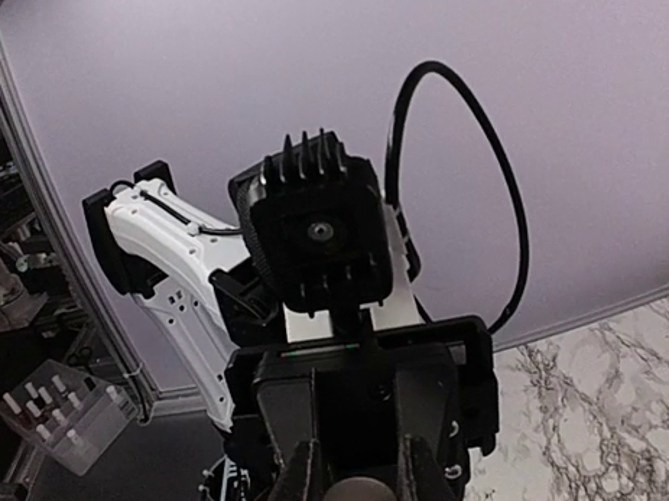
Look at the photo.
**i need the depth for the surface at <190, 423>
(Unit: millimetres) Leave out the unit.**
782

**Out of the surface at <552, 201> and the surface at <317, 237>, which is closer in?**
surface at <317, 237>

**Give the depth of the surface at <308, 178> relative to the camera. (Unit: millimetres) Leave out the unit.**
128

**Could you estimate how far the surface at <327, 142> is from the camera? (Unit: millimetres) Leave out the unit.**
134

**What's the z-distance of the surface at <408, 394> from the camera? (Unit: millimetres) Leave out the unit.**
154

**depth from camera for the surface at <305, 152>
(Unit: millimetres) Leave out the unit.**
133

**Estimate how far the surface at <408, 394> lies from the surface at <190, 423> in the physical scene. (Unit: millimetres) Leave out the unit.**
725

